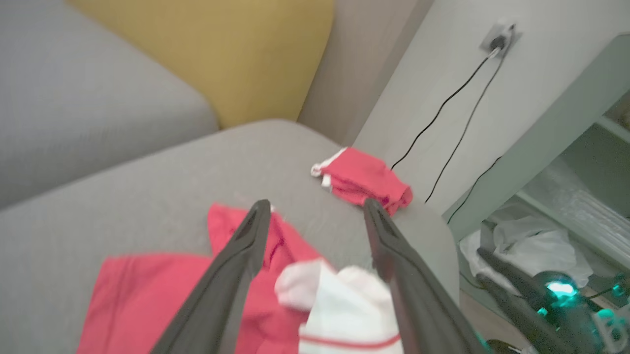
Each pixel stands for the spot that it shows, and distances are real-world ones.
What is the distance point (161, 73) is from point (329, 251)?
1.870 feet

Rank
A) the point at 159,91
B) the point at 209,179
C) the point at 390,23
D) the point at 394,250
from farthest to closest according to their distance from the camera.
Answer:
the point at 390,23 → the point at 159,91 → the point at 209,179 → the point at 394,250

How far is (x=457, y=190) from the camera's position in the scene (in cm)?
102.4

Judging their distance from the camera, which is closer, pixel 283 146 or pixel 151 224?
pixel 151 224

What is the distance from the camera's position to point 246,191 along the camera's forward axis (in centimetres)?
33.2

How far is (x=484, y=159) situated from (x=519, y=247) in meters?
0.34

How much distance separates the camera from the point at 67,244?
0.20 m

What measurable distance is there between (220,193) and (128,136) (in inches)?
10.31

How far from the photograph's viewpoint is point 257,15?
0.49 meters

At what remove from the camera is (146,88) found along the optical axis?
0.49 meters

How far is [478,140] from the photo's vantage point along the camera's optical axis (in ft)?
3.00

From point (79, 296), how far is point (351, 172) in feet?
1.16

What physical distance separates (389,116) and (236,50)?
27.16 inches

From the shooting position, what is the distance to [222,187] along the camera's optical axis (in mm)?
322

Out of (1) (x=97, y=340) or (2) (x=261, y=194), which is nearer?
(1) (x=97, y=340)

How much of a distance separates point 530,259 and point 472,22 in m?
0.79

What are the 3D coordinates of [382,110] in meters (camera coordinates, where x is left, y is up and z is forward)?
(-0.280, 0.322, 1.007)

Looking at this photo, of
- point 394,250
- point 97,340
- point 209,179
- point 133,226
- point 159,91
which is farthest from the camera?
point 159,91

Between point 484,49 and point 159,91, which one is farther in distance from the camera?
point 484,49

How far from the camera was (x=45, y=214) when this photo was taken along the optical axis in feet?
0.72

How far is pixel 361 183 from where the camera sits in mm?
387

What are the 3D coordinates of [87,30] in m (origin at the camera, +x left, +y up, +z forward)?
(0.553, 0.381, 0.548)

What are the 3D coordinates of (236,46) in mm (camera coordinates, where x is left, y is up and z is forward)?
(169, 304, 512)
